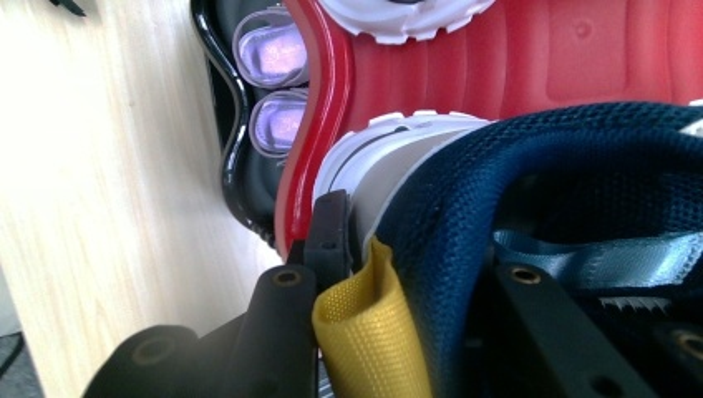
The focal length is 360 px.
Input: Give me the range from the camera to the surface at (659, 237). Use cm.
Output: About 8.2 cm
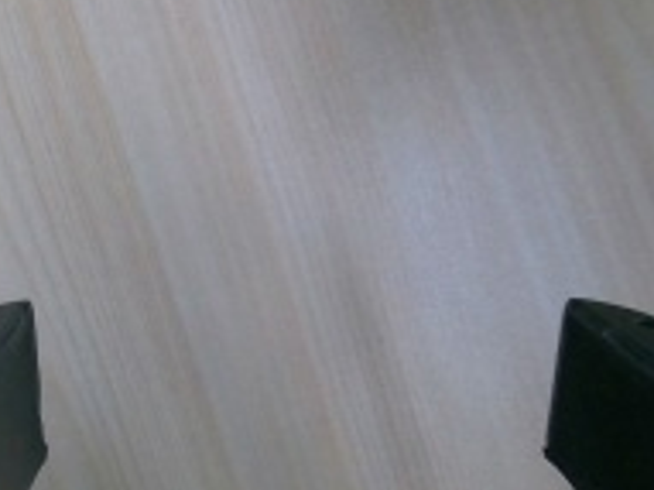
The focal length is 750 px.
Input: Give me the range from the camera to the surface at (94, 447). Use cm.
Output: About 18.3 cm
